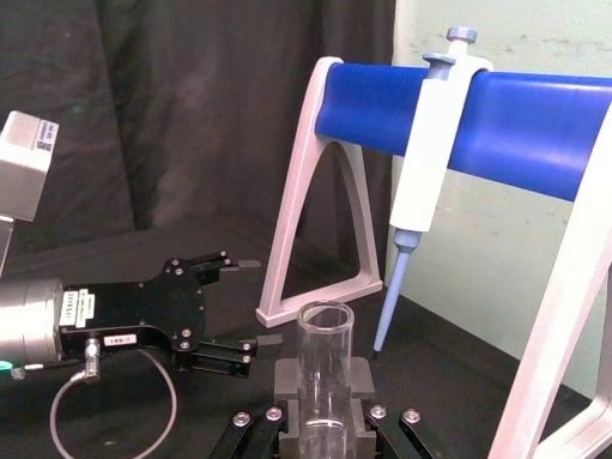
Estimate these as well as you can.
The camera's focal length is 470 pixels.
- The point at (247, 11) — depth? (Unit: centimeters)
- 71.2 cm.
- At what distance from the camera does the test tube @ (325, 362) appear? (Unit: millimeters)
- 138 mm.
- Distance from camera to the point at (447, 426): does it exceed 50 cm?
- No.
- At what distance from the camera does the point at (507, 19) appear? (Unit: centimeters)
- 68.5 cm.
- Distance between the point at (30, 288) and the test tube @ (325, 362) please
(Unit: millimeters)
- 249 mm.
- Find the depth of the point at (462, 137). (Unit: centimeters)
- 32.7 cm.
